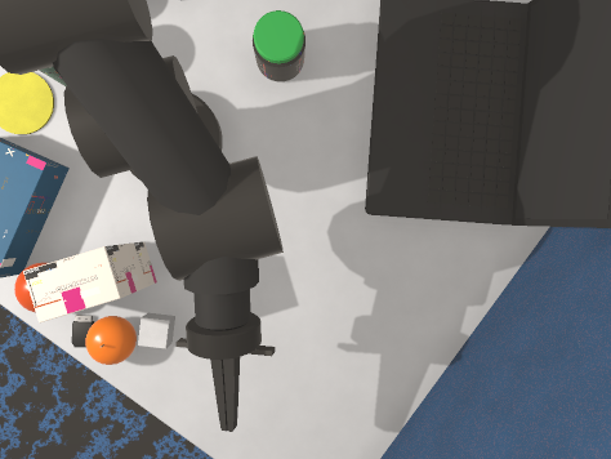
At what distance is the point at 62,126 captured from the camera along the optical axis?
73.9 centimetres

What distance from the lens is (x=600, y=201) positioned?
0.580 metres

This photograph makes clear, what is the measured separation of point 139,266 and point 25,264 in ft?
0.589

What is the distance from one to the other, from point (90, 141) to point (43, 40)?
141 mm

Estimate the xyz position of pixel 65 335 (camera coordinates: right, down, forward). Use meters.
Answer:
(-0.334, 0.148, 0.743)

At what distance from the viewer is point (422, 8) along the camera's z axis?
2.420ft

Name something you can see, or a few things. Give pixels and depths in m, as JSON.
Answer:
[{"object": "cube", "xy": [156, 330], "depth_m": 0.708}, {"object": "coaster", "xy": [21, 102], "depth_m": 0.734}, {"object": "laptop", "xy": [507, 102], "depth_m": 0.741}]

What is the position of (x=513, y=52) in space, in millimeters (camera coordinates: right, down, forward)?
(289, -246, 740)

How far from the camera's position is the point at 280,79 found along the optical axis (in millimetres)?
727

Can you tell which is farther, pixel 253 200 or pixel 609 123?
pixel 609 123

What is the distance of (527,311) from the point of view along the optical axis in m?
0.656

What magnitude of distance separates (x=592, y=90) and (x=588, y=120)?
0.033m

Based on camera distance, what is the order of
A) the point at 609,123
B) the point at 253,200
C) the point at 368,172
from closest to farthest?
the point at 253,200
the point at 609,123
the point at 368,172

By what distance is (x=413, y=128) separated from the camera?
739 millimetres

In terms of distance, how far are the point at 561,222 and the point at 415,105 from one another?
0.803 feet

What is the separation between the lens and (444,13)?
0.737 m

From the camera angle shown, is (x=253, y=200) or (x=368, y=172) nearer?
(x=253, y=200)

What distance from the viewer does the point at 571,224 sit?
0.623 meters
